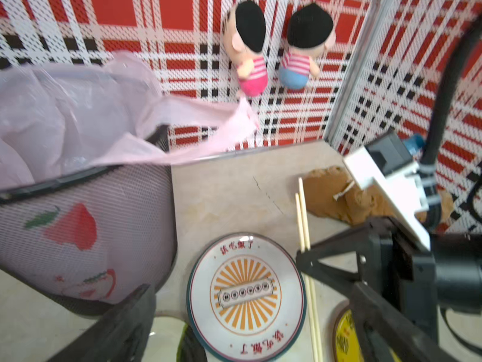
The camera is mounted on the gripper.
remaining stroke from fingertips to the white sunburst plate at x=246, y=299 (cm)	16
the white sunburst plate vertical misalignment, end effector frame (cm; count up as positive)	-24
